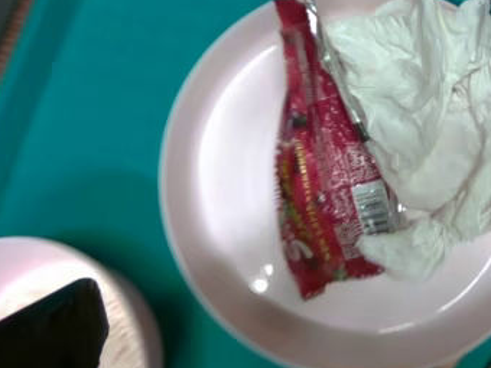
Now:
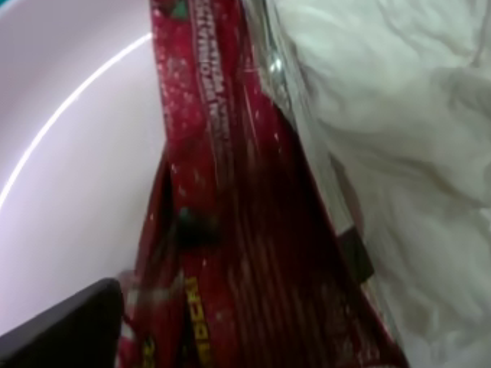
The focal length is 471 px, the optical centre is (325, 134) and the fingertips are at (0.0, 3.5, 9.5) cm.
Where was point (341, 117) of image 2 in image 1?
[357, 80]
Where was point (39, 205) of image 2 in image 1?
[234, 111]
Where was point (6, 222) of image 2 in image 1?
[219, 119]
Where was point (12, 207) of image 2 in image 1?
[221, 112]
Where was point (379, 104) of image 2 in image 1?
[373, 75]
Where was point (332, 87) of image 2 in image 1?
[354, 68]
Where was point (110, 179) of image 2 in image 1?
[264, 101]
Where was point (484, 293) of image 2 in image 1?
[415, 148]
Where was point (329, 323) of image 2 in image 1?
[353, 163]
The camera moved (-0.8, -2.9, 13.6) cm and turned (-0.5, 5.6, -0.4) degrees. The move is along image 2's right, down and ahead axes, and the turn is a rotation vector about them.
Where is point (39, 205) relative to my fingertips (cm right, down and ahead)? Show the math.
Match in image 1: (234, 111)
Lens distortion: small
With the camera's turn undone = (234, 111) rotated by (0.5, -5.6, 0.4) degrees = (185, 105)
Parallax in x = 185 - 39 = 146 px
Pixels from centre = 185 - 325 = -140 px
Depth = (focal length * move right - pixels from centre * move ahead) / parallax = (471 * (-0.8) - (-140) * 13.6) / 146 = (-376.8 - (-1904)) / 146 = 1527.2 / 146 = 10.5 cm
Right of the camera = (x - centre x) * depth / focal length = (39 - 325) * 10.5 / 471 = -6.4 cm
Down from the camera = (y - centre y) * depth / focal length = (205 - 134) * 10.5 / 471 = 1.6 cm
From the fingertips = (right, down, depth) - fingertips = (-6.4, 1.6, 10.5) - (0.0, 3.5, 9.5) = (-6.4, -1.9, 1.0) cm
Between the fingers? no
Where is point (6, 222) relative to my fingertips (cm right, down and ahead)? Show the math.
Match in image 1: (219, 119)
Lens distortion: small
With the camera's turn undone = (219, 119) rotated by (0.5, -5.6, 0.4) degrees = (169, 113)
Parallax in x = 169 - 6 = 163 px
Pixels from centre = 169 - 325 = -156 px
Depth = (focal length * move right - pixels from centre * move ahead) / parallax = (471 * (-0.8) - (-156) * 13.6) / 163 = (-376.8 - (-2121.6)) / 163 = 1744.8 / 163 = 10.7 cm
Right of the camera = (x - centre x) * depth / focal length = (6 - 325) * 10.7 / 471 = -7.2 cm
Down from the camera = (y - centre y) * depth / focal length = (222 - 134) * 10.7 / 471 = 2.0 cm
From the fingertips = (right, down, depth) - fingertips = (-7.2, 2.0, 10.7) - (0.0, 3.5, 9.5) = (-7.2, -1.5, 1.2) cm
Between the fingers? no
